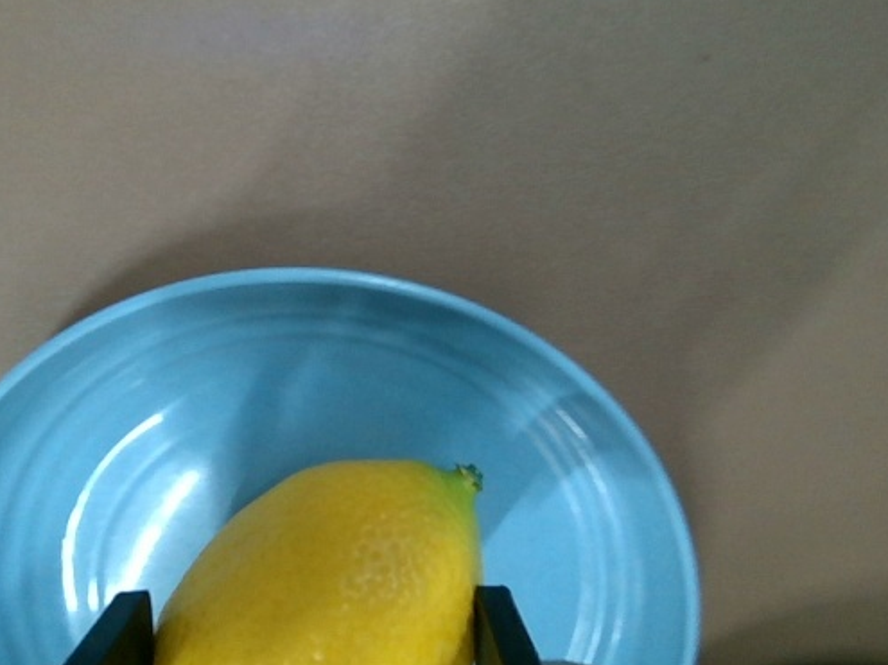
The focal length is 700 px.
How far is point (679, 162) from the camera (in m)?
0.16
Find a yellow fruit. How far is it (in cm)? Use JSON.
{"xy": [313, 635], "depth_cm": 13.6}
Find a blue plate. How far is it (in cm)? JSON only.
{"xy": [106, 459], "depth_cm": 17.5}
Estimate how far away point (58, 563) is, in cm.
18.2
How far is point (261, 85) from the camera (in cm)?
15.8
